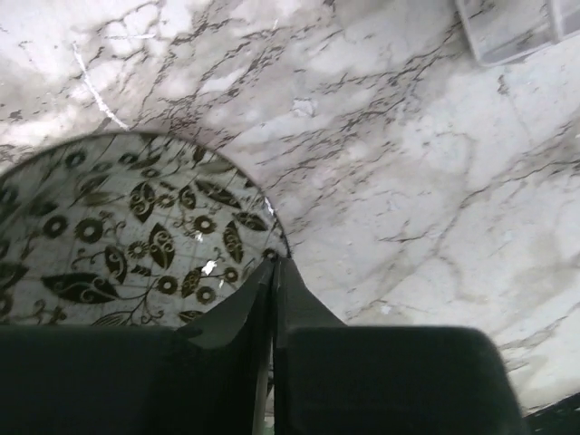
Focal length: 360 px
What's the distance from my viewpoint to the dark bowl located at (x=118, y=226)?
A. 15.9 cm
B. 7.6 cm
A
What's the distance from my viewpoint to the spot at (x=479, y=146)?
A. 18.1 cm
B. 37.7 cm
A
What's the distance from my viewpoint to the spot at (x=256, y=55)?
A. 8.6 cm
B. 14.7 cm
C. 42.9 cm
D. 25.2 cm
B
